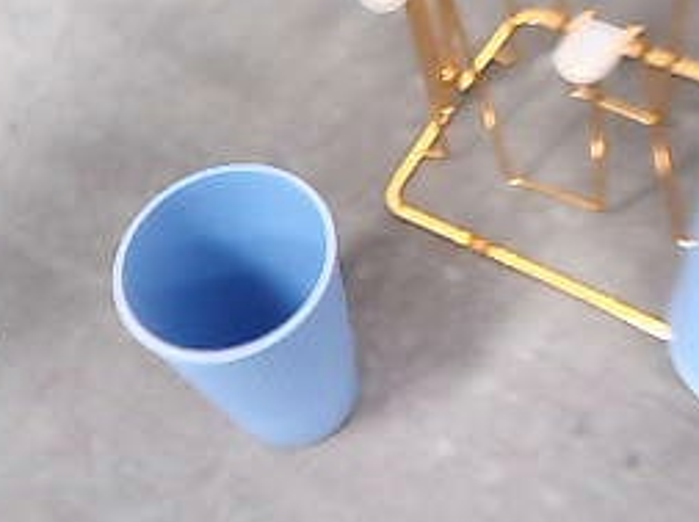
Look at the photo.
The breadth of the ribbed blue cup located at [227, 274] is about 8 centimeters.
